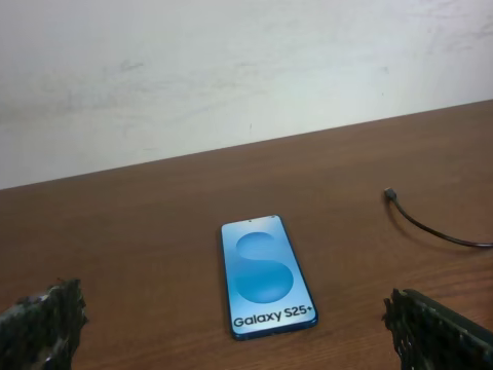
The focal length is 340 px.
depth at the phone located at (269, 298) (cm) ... 30
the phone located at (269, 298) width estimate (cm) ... 7
